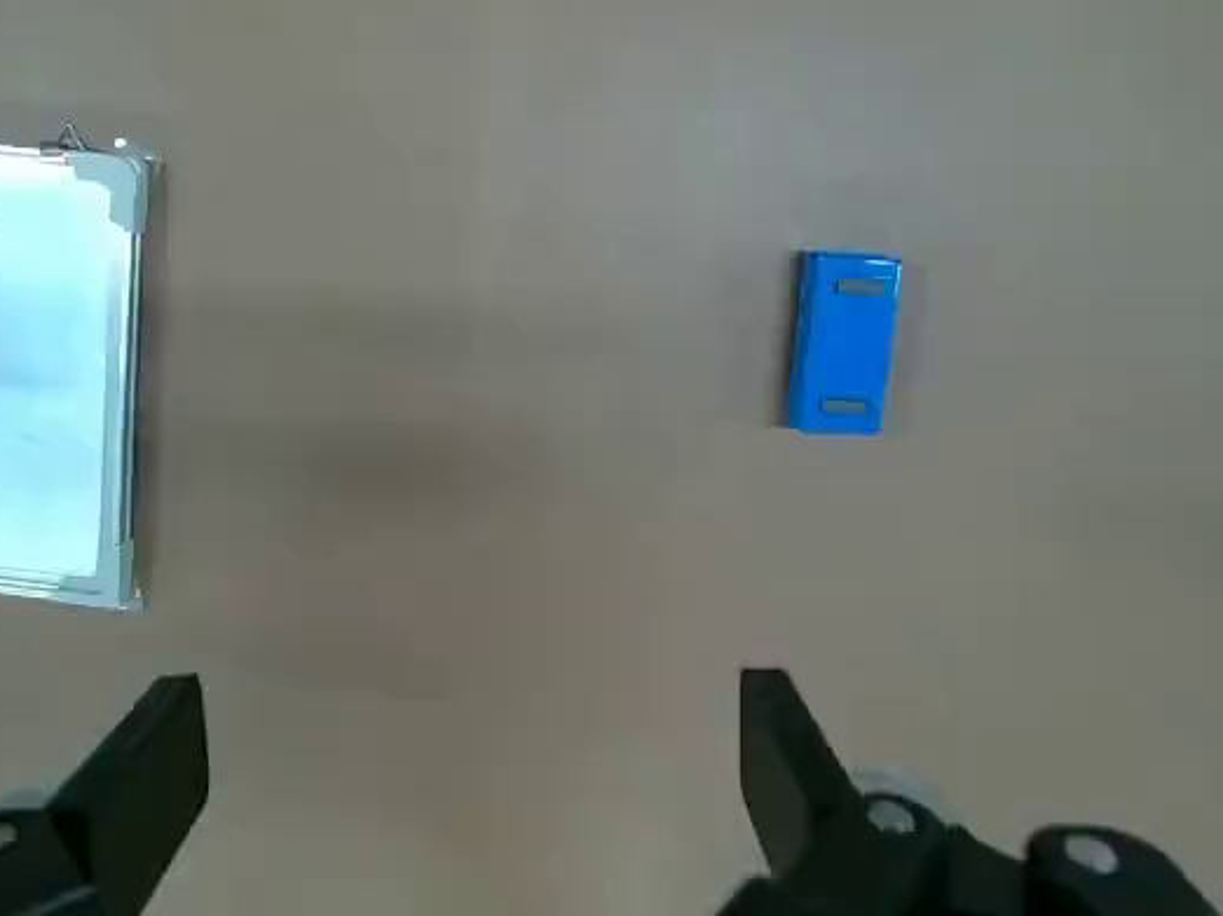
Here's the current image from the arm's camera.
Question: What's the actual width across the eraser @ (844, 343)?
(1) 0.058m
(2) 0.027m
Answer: 1

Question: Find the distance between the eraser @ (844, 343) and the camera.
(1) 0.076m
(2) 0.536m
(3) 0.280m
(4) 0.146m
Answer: 2

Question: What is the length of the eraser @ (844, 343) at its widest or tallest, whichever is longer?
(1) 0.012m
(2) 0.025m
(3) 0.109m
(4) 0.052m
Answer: 3

